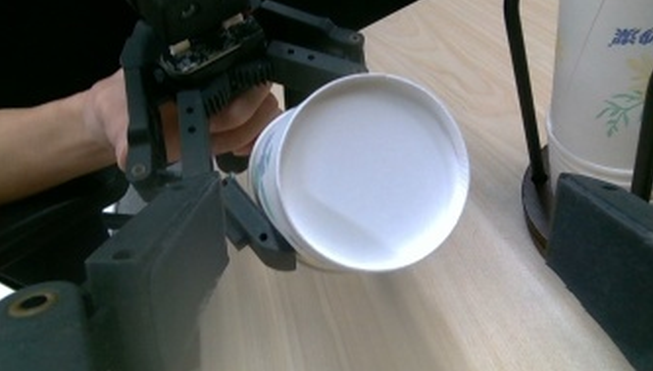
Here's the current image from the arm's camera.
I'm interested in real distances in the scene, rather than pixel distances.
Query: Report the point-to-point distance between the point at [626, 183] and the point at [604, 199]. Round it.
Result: 11 centimeters
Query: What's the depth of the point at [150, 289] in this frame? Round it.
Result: 7 centimeters
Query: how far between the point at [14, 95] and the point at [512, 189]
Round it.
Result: 99 centimeters
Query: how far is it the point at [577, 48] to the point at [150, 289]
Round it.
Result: 16 centimeters
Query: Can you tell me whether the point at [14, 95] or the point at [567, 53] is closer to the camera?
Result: the point at [567, 53]
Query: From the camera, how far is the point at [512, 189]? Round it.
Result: 25 centimeters
